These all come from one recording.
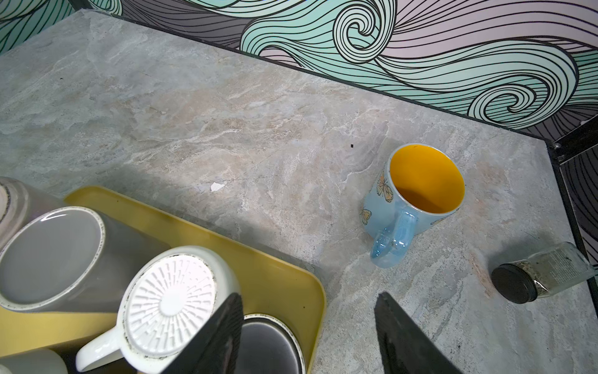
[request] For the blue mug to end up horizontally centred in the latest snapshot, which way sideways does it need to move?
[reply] left
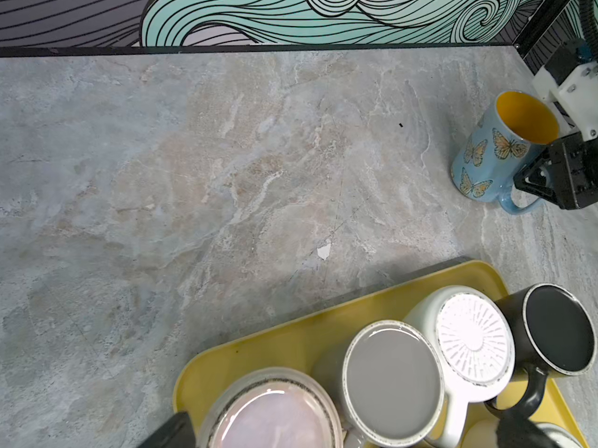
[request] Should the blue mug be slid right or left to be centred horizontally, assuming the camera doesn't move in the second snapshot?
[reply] left
